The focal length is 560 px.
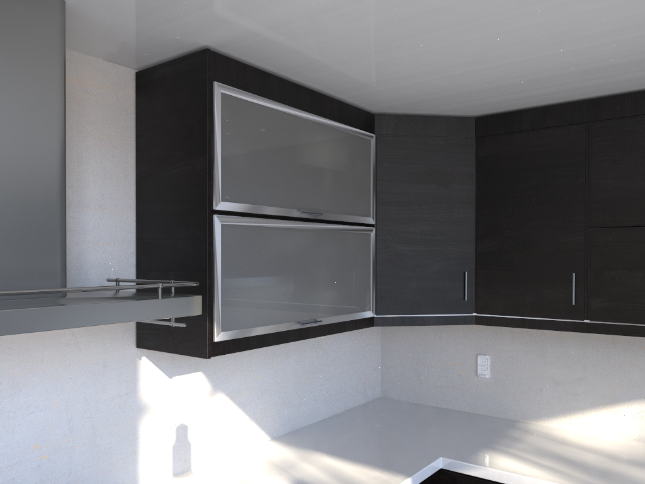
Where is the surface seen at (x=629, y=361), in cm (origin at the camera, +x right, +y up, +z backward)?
(130, -47, -237)

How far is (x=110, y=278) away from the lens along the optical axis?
166 cm

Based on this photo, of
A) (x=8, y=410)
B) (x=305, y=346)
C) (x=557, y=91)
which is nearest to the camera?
(x=8, y=410)

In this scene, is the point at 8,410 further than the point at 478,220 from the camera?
No

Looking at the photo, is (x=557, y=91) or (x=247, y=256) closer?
(x=247, y=256)

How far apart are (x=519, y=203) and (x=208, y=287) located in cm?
138

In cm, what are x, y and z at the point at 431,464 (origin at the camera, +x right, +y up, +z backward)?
(41, -80, -209)

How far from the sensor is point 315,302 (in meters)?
2.04

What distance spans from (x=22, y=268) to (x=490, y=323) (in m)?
1.82

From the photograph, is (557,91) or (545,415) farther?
(545,415)

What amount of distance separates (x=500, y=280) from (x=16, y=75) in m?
1.89

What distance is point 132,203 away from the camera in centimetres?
184

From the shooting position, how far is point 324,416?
268 centimetres

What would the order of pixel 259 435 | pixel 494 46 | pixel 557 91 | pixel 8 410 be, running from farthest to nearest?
1. pixel 259 435
2. pixel 557 91
3. pixel 494 46
4. pixel 8 410

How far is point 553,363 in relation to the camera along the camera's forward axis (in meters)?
2.55

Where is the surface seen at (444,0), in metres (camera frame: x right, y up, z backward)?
(0.30, 0.61, -1.36)

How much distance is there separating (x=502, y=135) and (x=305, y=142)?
912mm

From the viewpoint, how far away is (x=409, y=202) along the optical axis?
2.40 meters

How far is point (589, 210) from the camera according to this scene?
2.17 m

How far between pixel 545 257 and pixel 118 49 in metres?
1.74

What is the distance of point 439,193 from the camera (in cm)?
242

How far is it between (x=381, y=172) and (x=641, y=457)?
1.51m

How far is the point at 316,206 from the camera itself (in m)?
2.05
